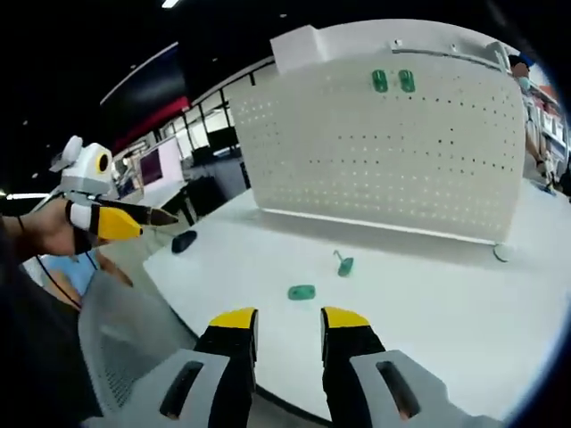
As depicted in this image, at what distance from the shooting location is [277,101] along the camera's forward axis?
37.3 cm

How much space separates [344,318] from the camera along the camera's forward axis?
0.281 feet

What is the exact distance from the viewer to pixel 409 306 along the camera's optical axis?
0.219 m

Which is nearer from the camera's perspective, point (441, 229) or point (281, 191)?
point (441, 229)

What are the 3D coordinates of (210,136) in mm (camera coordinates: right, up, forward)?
(-1288, 1377, 2685)

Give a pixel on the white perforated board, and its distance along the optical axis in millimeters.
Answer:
[393,160], 313 millimeters

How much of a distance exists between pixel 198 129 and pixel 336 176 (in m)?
5.778

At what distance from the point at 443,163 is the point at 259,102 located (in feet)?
1.417

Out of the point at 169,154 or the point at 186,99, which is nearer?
the point at 186,99

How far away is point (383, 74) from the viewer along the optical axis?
0.750 ft

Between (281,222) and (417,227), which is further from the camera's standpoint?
(281,222)

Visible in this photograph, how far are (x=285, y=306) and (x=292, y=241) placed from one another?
177 millimetres

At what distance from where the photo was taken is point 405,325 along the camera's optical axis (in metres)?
0.195

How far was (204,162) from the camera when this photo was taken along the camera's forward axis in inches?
104.18

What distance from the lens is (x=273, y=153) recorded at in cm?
46.3

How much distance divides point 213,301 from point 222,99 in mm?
5066

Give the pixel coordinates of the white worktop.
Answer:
(446,303)

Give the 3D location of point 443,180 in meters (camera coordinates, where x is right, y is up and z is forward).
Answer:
(0.297, 0.077, 0.266)

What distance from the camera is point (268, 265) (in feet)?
1.232
